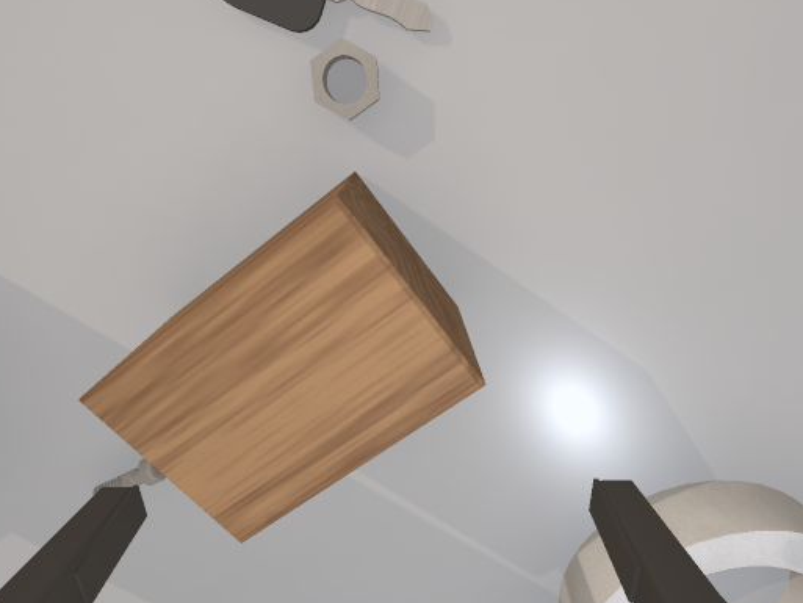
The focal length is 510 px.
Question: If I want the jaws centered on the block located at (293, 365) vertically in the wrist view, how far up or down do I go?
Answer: 2.0 centimeters up

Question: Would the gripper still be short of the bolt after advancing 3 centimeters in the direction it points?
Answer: yes

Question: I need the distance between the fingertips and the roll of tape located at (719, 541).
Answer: ~12.8 centimeters

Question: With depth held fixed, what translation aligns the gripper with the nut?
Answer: 1.2 centimeters left and 7.7 centimeters up

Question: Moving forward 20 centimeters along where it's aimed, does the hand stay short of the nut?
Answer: no

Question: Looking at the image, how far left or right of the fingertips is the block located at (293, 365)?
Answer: 1.5 centimeters left

